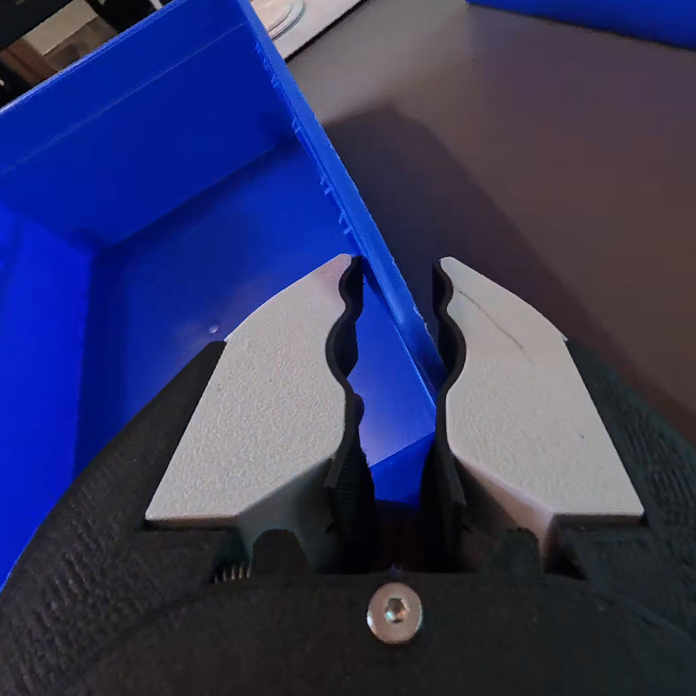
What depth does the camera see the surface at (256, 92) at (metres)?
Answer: Approximately 0.297 m.
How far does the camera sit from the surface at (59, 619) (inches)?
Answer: Around 2.4 in.
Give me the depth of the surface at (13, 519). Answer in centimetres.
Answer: The depth is 23.2 cm.
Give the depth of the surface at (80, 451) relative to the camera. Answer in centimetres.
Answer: It's roughly 27.1 cm from the lens.
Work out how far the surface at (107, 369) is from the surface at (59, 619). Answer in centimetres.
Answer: Straight line: 25.7 cm.
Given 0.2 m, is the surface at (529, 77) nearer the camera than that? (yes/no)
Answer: no
